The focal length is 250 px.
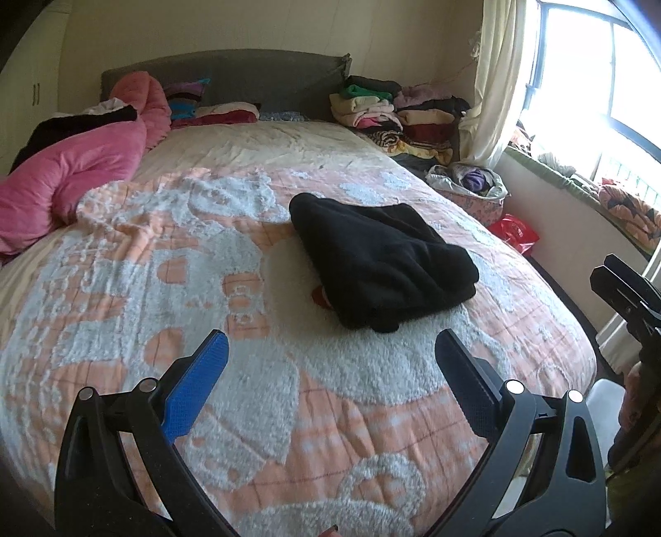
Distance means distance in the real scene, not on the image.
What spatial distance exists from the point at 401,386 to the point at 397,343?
50 millimetres

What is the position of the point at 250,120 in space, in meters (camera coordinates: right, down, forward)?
(-0.523, -0.942, 1.439)

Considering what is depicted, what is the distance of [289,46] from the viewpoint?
5.072ft

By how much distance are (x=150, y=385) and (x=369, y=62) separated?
8.592ft

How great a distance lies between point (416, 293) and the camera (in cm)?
26.4

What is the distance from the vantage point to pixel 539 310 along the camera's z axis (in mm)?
329

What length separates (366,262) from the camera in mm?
266

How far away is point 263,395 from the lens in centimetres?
18.9

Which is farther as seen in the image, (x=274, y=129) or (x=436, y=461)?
(x=274, y=129)

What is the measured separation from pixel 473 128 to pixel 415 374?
191.0 centimetres

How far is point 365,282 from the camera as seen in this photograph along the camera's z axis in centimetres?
25.0

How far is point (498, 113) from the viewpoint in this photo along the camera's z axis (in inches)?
46.92

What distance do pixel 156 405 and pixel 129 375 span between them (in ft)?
0.589

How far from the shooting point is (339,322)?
10.68 inches

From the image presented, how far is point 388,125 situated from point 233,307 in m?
1.663

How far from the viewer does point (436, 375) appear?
0.749ft

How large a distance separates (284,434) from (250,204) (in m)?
0.405

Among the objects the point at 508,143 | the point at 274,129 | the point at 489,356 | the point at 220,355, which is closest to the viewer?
the point at 220,355

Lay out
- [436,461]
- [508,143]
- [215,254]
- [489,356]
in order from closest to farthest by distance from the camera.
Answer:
1. [436,461]
2. [489,356]
3. [215,254]
4. [508,143]

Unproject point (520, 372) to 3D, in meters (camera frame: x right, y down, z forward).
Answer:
(0.238, 0.137, 0.229)

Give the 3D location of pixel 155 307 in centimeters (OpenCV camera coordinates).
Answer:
(-20.0, 5.0, 23.8)

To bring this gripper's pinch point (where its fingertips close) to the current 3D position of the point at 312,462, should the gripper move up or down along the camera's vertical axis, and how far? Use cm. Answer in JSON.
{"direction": "down", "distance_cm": 12.1}

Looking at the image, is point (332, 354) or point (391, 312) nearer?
point (332, 354)

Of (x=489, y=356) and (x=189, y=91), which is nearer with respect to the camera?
(x=489, y=356)

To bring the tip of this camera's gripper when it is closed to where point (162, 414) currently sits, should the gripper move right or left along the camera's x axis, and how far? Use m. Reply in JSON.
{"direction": "left", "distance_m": 0.050}

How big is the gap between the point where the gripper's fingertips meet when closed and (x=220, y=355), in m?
0.057

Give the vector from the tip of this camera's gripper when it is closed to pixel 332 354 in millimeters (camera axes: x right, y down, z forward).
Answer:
(2, 53, 104)
